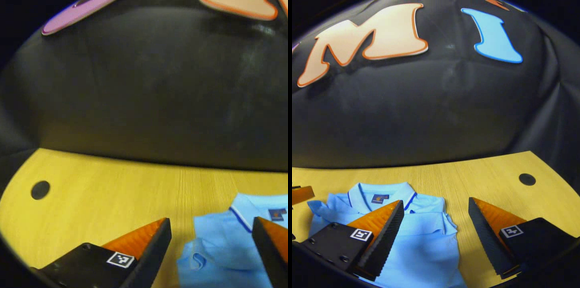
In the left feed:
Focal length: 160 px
* **the light blue polo shirt at pixel (221, 274) camera range:** 108 millimetres
* **the yellow wooden table at pixel (94, 199) z distance from camera:** 245 millimetres
* **the point at (111, 89)-the point at (196, 149) closer to camera:** the point at (111, 89)
